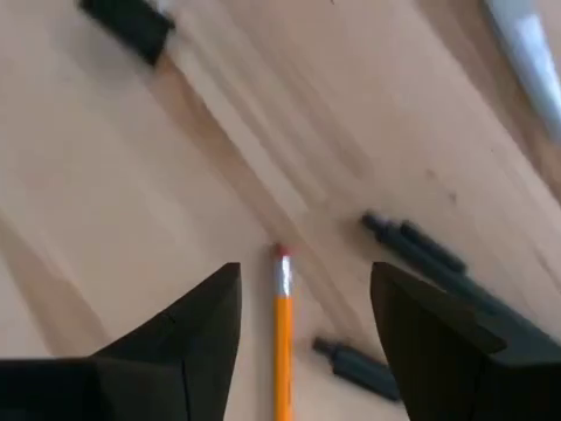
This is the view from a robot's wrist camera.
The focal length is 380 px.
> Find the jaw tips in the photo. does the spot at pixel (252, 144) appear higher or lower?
Higher
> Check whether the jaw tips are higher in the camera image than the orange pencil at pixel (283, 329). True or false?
True
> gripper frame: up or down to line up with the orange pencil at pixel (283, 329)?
Down
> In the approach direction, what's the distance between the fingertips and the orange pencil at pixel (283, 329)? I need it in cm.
2.8 cm
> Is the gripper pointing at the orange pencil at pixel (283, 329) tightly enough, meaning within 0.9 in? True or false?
False
